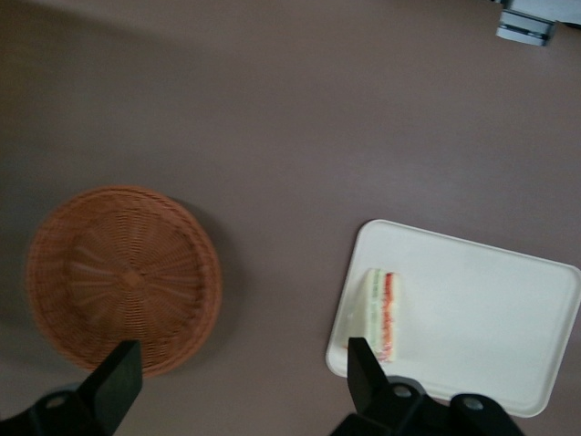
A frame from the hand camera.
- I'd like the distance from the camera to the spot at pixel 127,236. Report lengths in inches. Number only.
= 22.1
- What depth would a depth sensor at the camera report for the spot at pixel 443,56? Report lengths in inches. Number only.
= 21.6
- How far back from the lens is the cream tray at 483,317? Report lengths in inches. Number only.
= 22.4
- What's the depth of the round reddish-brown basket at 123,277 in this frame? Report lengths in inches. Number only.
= 22.3
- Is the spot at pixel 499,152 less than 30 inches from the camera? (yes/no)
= yes
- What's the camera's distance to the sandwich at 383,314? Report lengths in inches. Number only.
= 22.2
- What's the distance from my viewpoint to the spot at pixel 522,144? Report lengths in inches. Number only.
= 21.8
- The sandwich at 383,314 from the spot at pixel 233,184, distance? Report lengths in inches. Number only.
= 12.5
